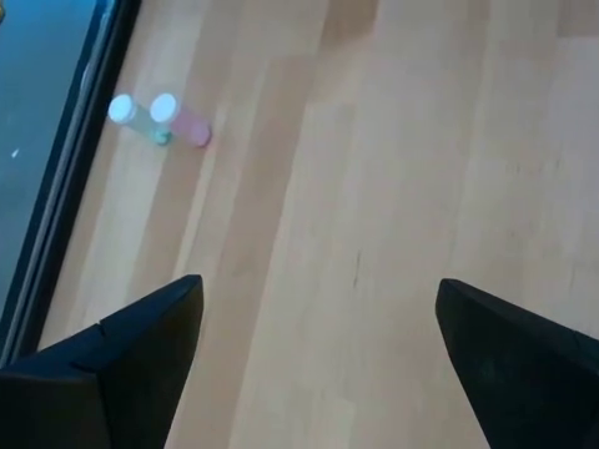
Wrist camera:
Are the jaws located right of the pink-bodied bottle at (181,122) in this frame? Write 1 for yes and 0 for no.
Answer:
1
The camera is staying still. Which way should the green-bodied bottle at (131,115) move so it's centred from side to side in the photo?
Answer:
Right.
